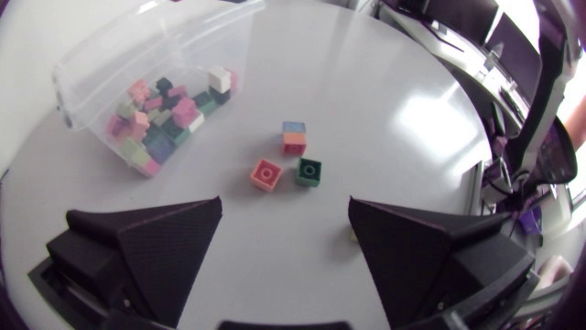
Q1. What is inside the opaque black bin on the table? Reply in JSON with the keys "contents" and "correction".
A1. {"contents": "small toy bricks in various colours", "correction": "the bin is clear plastic, not opaque black"}

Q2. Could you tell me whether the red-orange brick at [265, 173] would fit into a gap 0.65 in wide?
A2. No

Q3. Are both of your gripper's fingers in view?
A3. Yes, both are.

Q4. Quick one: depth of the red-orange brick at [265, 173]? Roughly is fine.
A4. 11 in

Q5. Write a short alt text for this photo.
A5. A robot gripper's view of a pale table with small toy bricks, some loose and some in a tub.

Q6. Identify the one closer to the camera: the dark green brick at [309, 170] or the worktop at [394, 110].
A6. The dark green brick

